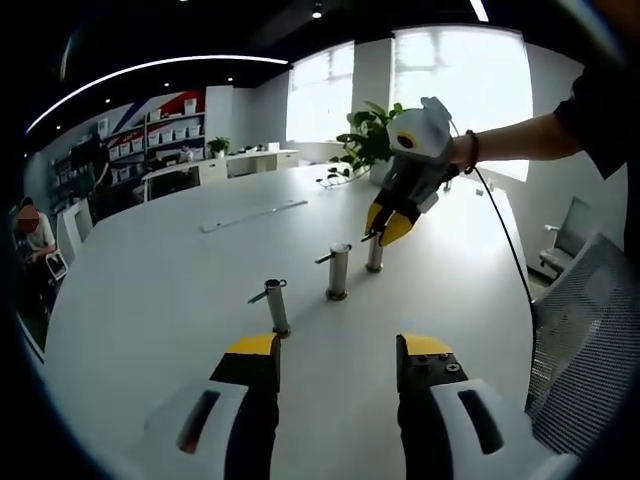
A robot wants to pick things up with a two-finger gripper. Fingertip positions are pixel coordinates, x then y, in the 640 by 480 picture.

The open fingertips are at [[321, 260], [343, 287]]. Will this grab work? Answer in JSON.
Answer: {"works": true}

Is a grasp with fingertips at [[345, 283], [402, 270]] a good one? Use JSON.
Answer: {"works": false, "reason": "slips"}

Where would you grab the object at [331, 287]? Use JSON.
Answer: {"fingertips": [[329, 261], [347, 282]]}

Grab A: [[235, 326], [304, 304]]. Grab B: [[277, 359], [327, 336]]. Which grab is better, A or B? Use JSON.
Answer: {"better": "A", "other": "misses"}

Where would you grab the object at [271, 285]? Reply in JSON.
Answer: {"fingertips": [[241, 322], [298, 306]]}

